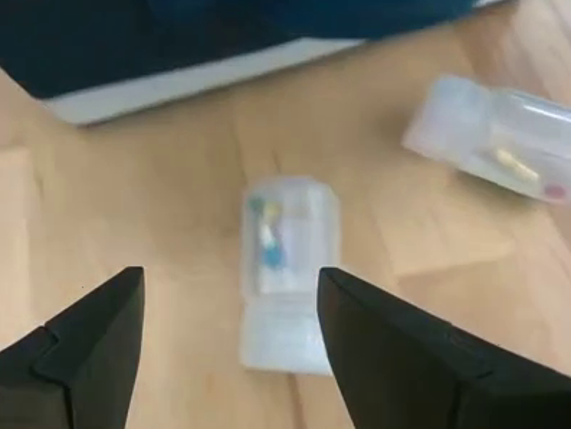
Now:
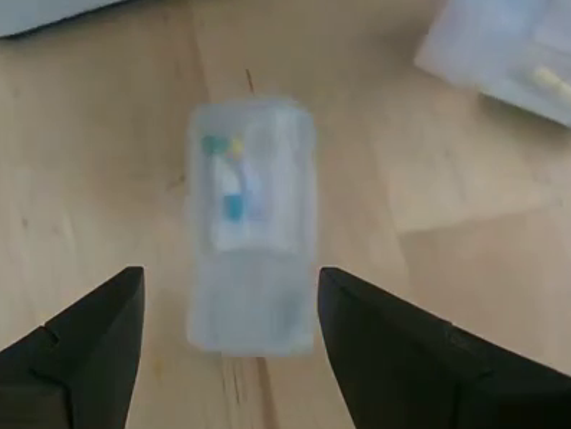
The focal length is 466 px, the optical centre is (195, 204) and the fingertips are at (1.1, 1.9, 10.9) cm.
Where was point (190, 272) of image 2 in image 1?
[241, 310]
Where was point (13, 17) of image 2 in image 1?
[99, 110]
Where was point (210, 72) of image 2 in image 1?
[246, 151]
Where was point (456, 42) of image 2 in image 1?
[433, 131]
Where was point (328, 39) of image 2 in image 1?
[336, 126]
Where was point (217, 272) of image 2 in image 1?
[262, 310]
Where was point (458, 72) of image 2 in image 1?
[437, 153]
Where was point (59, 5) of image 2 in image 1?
[135, 101]
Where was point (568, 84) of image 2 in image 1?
[522, 163]
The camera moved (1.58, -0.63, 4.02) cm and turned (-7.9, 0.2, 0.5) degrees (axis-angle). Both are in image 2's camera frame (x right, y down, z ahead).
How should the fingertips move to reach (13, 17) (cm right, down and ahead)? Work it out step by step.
Match in image 1: (99, 110)
Lens distortion: small
With the camera's turn undone = (99, 110) rotated by (7.9, -0.2, -0.5) degrees = (92, 42)
Shift in x = 92 - 13 = 79 px
Pixels from centre = 92 - 195 = -103 px
Depth = (focal length · move right - pixels from centre · move ahead) / shift = (466 · 1.58 - (-103) · 4.02) / 79 = (736.28 - (-414.06)) / 79 = 1150.34 / 79 = 14.6 cm
Right of the camera = (x - centre x) · depth / focal length = (13 - 195) · 14.6 / 466 = -5.7 cm
Down from the camera = (y - centre y) · depth / focal length = (17 - 204) · 14.6 / 466 = -5.9 cm
From the fingertips = (right, down, depth) - fingertips = (-5.7, -5.9, 14.6) - (1.1, 1.9, 10.9) = (-6.8, -7.8, 3.7) cm
Between the fingers? no
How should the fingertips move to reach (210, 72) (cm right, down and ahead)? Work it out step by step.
Match in image 1: (246, 151)
Lens distortion: small
With the camera's turn undone = (246, 151) rotated by (7.9, -0.2, -0.5) degrees = (245, 84)
Shift in x = 245 - 210 = 35 px
Pixels from centre = 245 - 195 = 50 px
Depth = (focal length · move right - pixels from centre · move ahead) / shift = (466 · 1.58 - 50 · 4.02) / 35 = (736.28 - 201) / 35 = 535.28 / 35 = 15.3 cm
Right of the camera = (x - centre x) · depth / focal length = (210 - 195) · 15.3 / 466 = 0.5 cm
Down from the camera = (y - centre y) · depth / focal length = (72 - 204) · 15.3 / 466 = -4.3 cm
From the fingertips = (right, down, depth) - fingertips = (0.5, -4.3, 15.3) - (1.1, 1.9, 10.9) = (-0.6, -6.2, 4.4) cm
Between the fingers? no
